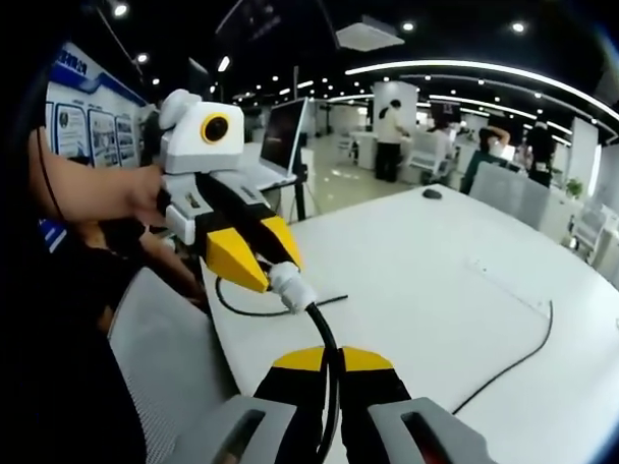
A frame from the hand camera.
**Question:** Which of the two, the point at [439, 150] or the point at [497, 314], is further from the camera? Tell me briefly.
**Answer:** It's the point at [439, 150].

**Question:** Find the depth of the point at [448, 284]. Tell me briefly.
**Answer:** The camera is 15.8 inches from the point at [448, 284].

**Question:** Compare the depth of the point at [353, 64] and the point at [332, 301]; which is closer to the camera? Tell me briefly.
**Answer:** the point at [332, 301]

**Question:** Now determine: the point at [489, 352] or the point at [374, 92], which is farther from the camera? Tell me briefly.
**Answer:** I think the point at [374, 92].

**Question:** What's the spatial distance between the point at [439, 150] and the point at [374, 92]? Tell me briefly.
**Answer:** Close to 142.4 inches.

